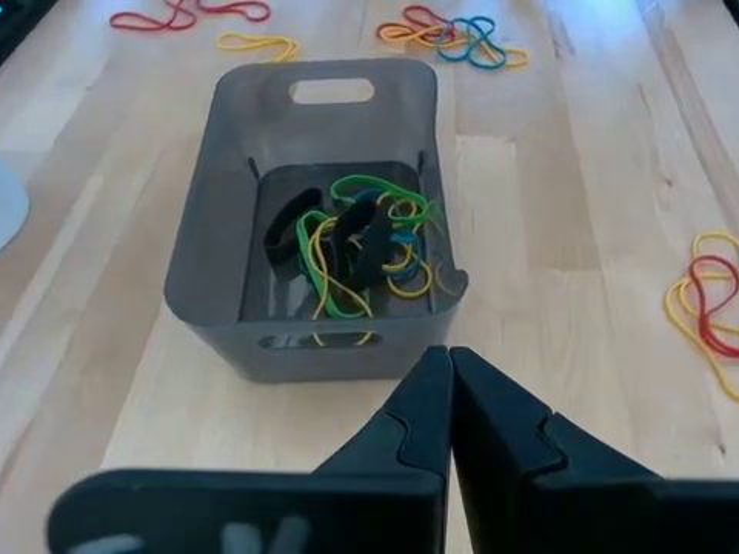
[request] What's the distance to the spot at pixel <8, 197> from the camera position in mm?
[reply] 349 millimeters
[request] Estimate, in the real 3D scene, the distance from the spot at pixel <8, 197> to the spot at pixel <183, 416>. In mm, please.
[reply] 210 millimeters
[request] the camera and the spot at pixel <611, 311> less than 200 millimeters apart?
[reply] No
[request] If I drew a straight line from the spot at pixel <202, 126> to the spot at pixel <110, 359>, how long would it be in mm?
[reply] 212 millimeters
